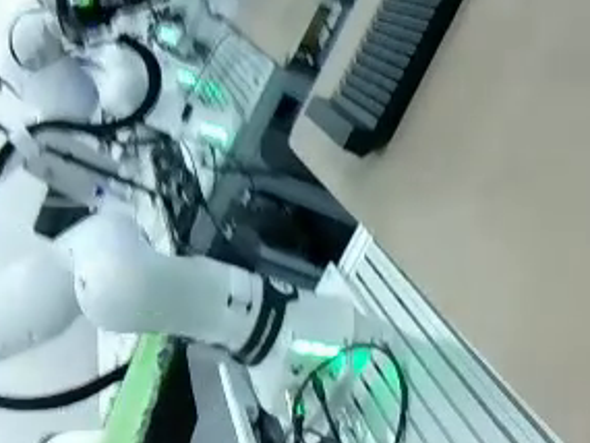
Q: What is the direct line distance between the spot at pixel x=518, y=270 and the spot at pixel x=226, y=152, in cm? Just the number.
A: 159.0
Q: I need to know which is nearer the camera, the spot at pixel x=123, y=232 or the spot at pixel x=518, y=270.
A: spot at pixel x=518, y=270
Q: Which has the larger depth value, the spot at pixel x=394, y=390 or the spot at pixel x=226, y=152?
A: spot at pixel x=226, y=152
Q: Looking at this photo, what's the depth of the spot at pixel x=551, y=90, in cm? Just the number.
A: 59.9
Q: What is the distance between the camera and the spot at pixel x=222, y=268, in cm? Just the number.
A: 101.9
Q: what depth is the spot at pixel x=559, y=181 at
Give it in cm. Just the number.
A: 55.2
